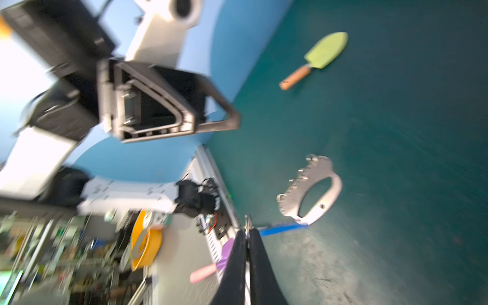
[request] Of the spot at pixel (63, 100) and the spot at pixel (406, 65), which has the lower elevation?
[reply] The spot at pixel (406, 65)
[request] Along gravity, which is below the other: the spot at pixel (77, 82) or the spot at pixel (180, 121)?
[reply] The spot at pixel (180, 121)
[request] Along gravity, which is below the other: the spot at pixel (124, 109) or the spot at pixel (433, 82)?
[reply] The spot at pixel (433, 82)
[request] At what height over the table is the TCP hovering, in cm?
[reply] 28.0 cm
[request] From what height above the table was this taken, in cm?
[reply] 35.6 cm
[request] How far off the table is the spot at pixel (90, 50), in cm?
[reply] 38.8 cm
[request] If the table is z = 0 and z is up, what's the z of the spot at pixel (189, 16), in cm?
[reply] 33.1 cm
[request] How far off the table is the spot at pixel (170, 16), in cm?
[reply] 34.4 cm
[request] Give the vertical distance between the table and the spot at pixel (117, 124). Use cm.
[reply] 34.7 cm
